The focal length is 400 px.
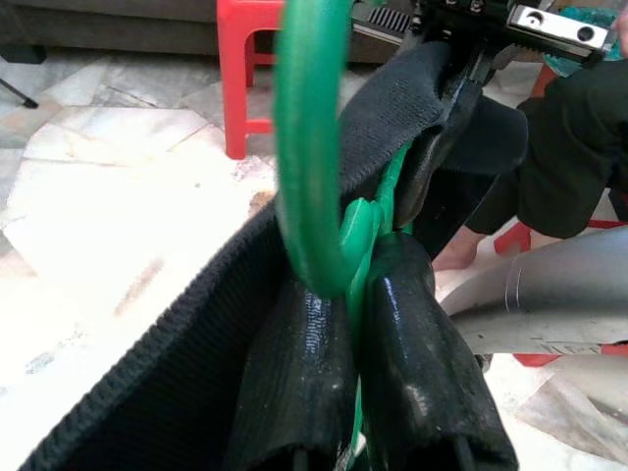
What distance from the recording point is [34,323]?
2.669 ft

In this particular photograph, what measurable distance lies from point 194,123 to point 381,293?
1.183 m

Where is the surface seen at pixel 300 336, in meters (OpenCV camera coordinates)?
(-0.003, 0.016, 0.061)

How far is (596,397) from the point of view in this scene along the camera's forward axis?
2.695 feet

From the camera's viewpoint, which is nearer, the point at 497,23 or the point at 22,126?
the point at 497,23

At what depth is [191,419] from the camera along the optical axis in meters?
0.071

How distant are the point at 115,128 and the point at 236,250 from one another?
1.218 metres

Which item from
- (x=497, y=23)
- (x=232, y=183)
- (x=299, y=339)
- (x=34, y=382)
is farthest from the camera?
(x=232, y=183)

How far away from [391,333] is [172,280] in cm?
88.2

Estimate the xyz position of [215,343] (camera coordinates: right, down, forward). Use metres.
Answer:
(-0.018, 0.020, 0.071)

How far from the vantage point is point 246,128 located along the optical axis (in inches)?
40.45

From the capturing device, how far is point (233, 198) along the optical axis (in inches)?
39.58

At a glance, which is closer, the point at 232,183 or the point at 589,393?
the point at 589,393

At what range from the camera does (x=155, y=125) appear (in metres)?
1.129

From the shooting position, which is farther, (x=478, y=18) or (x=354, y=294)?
(x=478, y=18)

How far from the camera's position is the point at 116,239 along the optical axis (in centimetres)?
92.3

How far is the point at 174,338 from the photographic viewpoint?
6.5 centimetres

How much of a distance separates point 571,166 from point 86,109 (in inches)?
47.93

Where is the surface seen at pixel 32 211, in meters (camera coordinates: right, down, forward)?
(-0.690, -0.057, 0.953)

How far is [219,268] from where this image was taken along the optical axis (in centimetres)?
7.0

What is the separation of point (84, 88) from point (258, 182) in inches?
25.51

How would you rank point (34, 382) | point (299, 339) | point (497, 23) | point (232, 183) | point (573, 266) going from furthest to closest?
point (232, 183) > point (34, 382) > point (573, 266) > point (497, 23) > point (299, 339)

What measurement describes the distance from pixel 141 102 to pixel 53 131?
0.821ft
